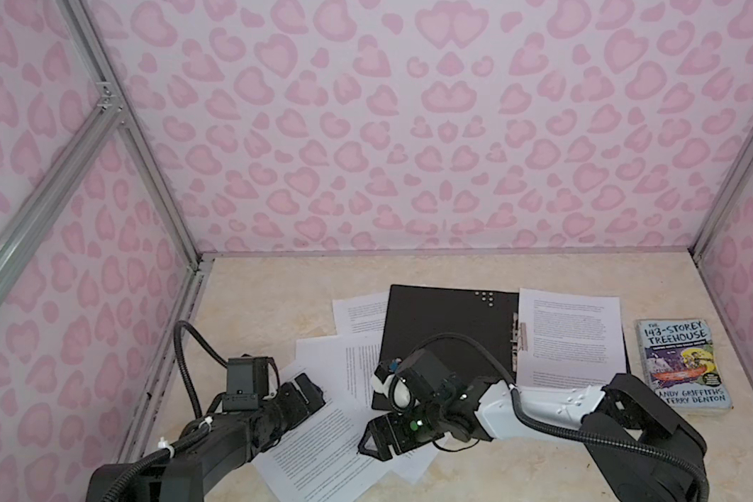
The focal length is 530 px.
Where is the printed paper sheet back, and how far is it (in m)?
(356, 313), 1.129 m
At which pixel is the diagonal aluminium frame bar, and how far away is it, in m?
(30, 220), 0.732 m
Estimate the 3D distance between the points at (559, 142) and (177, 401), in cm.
89.9
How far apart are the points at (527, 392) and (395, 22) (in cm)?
65.1
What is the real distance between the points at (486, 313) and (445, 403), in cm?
40.1
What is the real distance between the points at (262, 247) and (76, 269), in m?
0.43
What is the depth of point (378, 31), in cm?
89.8
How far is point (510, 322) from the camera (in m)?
1.10
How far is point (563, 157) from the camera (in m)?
1.09
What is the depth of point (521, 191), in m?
1.14
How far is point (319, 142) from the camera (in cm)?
105.3
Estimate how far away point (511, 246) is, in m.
1.27
